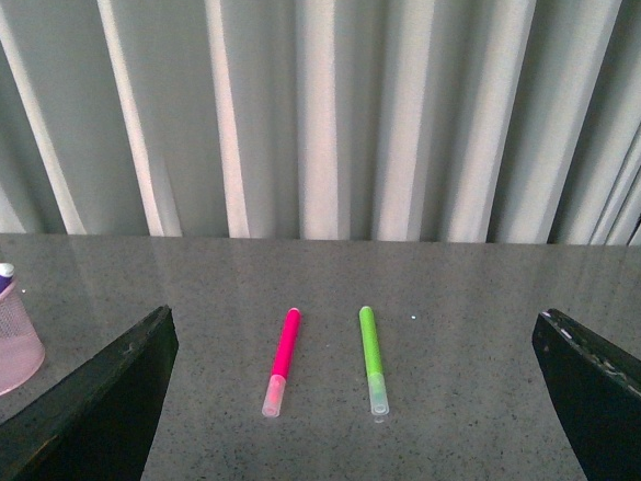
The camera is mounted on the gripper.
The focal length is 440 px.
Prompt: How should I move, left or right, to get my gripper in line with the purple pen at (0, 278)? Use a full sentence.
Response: Relative to my fingers, the purple pen at (0, 278) is on my left.

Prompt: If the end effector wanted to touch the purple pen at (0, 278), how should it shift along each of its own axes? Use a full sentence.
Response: The gripper should go 29.2 centimeters left, 17.1 centimeters down and 23.9 centimeters forward.

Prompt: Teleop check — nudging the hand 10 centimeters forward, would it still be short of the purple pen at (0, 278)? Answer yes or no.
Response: yes

